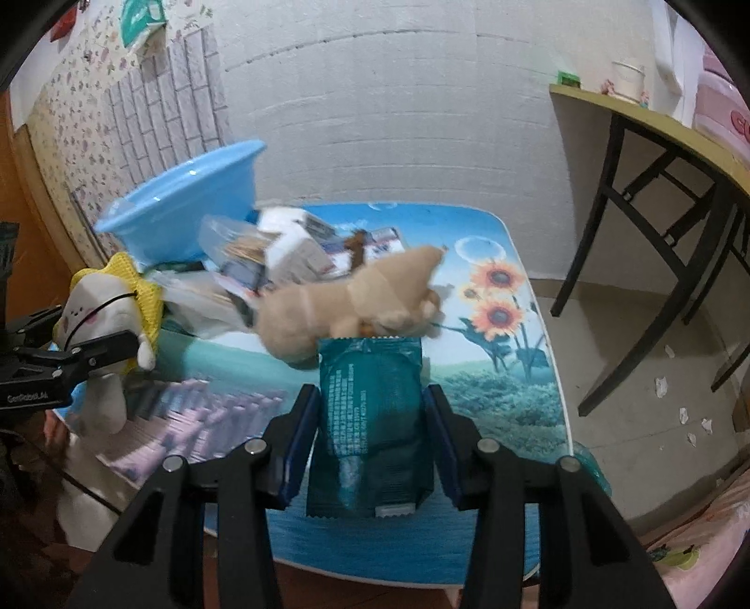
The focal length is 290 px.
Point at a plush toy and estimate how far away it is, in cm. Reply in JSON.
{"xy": [386, 297], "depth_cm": 15.2}
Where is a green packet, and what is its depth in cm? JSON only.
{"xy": [371, 466], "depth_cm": 9.7}
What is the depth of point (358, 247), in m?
0.204
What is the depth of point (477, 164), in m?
0.649
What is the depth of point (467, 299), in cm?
20.2
